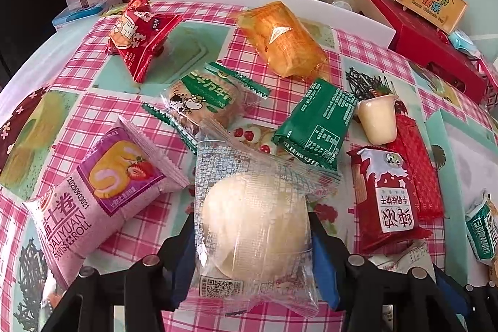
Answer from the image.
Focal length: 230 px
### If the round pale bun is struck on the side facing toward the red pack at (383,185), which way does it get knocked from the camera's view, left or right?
left

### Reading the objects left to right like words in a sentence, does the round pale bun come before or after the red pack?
before

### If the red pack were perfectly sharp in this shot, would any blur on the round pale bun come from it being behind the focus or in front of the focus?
in front of the focus

